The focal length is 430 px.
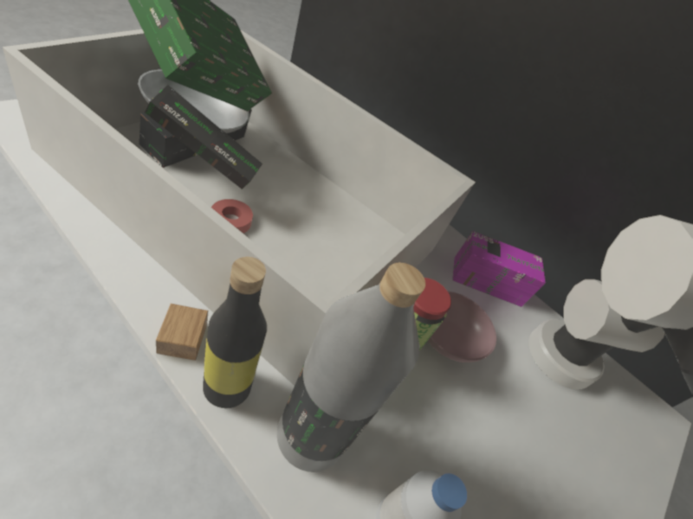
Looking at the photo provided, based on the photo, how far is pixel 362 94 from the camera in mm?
1079

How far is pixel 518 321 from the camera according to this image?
2.530 feet

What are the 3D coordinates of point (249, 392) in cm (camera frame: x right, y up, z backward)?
(-12.0, -16.4, -53.2)

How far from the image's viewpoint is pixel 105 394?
1127 mm

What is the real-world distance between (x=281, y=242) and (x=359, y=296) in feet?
1.340

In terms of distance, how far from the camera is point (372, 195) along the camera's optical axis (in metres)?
0.840

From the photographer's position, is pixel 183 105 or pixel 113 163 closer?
pixel 113 163

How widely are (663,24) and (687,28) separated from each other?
1.25 inches

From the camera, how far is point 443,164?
0.724 metres

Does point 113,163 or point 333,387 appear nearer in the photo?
point 333,387

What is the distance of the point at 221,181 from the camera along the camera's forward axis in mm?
792

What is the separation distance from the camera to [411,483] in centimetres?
43.3

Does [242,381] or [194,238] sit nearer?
[242,381]

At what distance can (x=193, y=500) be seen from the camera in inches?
40.38

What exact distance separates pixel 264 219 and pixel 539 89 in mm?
558

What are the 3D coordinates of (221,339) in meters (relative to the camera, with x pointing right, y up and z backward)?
(-0.123, -0.079, -0.423)

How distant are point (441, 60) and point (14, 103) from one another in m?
0.821
